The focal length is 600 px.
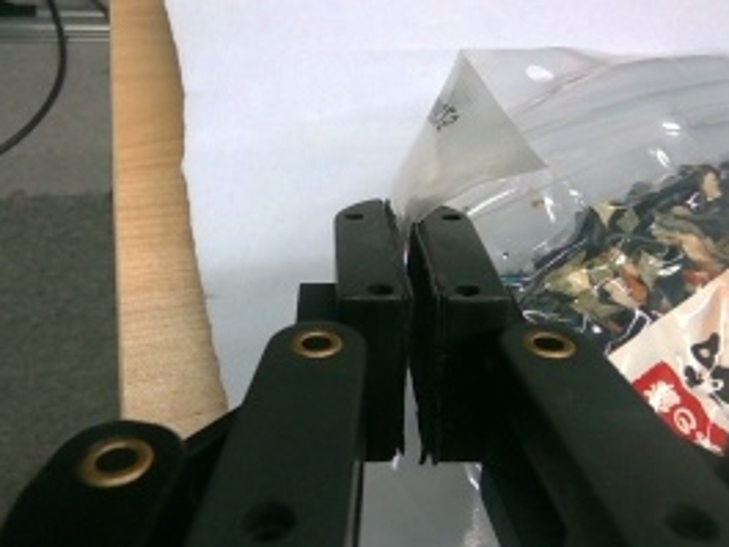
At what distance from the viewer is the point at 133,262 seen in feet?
0.503

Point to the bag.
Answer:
[669,210]

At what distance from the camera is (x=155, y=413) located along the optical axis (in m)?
0.131

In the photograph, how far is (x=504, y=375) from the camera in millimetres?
78

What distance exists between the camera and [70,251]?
947 mm

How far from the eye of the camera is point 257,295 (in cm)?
13.0

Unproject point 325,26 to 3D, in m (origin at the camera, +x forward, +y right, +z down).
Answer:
(0.188, -0.012, -0.078)

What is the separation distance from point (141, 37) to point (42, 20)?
1241 millimetres

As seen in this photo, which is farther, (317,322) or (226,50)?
(226,50)

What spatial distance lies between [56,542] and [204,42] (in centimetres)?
15.5

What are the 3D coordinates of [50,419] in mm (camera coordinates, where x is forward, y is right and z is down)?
(809, -431, 201)

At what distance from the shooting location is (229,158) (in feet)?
0.492

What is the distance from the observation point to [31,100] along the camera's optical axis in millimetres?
1095

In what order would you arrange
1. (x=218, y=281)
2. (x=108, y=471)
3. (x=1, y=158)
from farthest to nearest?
(x=1, y=158) → (x=218, y=281) → (x=108, y=471)

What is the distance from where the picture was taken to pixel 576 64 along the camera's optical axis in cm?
19.2

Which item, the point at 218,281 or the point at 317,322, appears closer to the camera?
the point at 317,322

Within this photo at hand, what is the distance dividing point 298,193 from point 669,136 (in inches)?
4.51

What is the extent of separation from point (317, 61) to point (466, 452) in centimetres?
12.7
